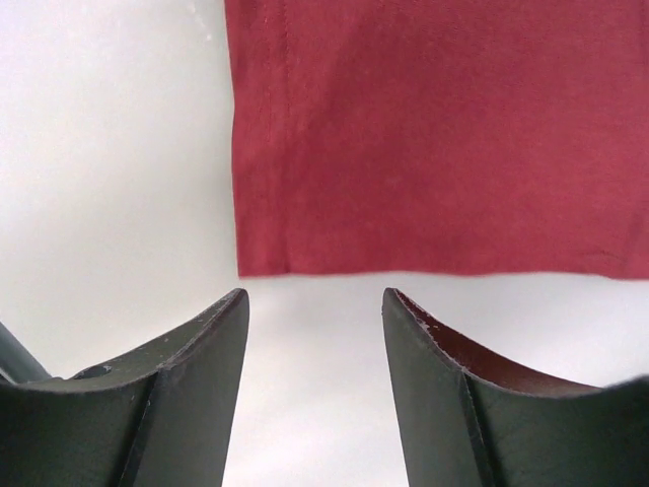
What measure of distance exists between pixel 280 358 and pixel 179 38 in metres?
0.15

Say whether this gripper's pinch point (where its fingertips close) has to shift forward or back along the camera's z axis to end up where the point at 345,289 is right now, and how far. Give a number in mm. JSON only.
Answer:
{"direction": "forward", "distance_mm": 40}

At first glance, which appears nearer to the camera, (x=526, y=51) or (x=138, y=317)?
(x=526, y=51)

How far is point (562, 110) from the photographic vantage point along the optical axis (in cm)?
15.5

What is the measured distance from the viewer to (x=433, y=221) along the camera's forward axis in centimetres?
17.2

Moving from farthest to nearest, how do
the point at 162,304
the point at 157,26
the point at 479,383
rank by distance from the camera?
the point at 162,304 → the point at 157,26 → the point at 479,383

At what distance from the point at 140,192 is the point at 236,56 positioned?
6.6cm

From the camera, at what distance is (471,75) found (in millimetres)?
148

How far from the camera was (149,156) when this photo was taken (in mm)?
155

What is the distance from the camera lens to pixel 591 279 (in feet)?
0.65

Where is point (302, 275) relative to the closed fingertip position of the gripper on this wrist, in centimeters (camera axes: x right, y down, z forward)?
(-0.6, -0.7, 3.5)

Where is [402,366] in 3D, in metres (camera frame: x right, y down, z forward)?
(0.023, 0.035, 0.116)

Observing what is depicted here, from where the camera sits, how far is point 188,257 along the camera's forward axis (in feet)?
0.57

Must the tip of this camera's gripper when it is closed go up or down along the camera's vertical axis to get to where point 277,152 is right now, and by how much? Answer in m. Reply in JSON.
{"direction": "up", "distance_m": 0.057}

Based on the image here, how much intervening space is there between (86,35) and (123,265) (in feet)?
0.30

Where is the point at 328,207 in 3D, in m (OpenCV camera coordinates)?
(0.002, -0.016, 0.166)

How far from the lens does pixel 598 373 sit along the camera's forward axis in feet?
0.74

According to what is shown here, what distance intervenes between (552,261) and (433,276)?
58mm

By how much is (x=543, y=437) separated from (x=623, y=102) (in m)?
0.16

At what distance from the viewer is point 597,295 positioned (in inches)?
7.96

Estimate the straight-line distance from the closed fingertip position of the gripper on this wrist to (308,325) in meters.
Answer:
0.05

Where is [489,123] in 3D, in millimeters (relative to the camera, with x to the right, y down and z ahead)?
(65, -49, 155)

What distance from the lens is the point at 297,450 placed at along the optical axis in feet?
0.77

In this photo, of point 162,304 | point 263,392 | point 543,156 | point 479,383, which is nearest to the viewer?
point 479,383

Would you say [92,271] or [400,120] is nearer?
[400,120]

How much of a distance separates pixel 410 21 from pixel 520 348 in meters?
0.17

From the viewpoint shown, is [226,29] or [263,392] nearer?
[226,29]
